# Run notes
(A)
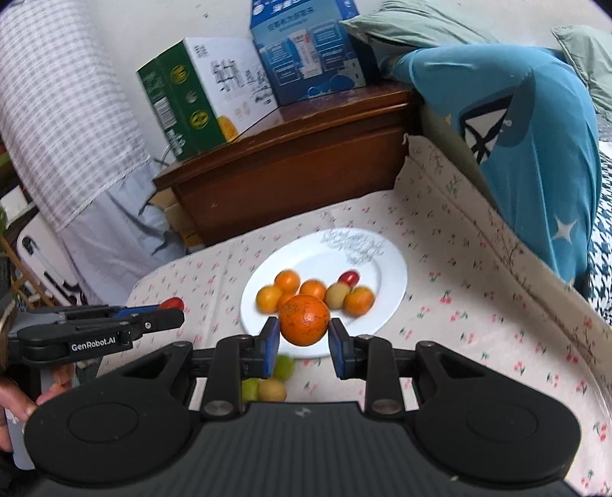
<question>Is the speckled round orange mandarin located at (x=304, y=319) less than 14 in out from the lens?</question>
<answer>yes</answer>
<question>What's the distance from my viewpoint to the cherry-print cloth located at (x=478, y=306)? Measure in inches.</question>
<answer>9.6</answer>
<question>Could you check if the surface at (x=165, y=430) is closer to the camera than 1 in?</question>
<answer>no</answer>
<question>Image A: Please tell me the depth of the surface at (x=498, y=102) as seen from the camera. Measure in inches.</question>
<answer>6.3</answer>
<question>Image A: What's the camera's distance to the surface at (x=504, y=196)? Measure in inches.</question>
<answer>7.7</answer>
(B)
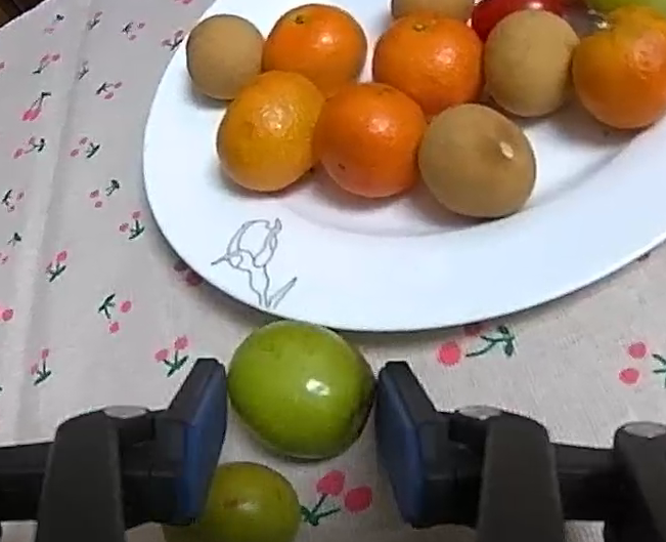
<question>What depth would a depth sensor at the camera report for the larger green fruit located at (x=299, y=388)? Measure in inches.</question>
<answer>5.7</answer>
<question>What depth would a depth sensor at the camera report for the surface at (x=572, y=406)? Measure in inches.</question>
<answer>6.1</answer>
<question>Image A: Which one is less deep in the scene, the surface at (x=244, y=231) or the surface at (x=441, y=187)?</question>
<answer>surface at (x=441, y=187)</answer>
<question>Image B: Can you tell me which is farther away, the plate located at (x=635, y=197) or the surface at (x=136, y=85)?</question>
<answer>surface at (x=136, y=85)</answer>
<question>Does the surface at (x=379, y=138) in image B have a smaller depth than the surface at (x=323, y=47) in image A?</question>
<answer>yes</answer>
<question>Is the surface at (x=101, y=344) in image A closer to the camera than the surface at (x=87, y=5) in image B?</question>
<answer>yes</answer>
